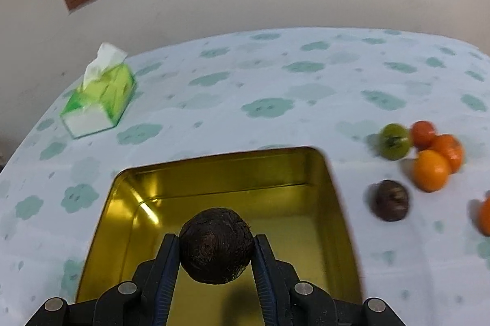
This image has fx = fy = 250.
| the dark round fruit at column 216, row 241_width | 34 millimeters |
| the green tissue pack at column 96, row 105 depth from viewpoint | 335 millimeters |
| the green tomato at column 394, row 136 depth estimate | 194 millimeters |
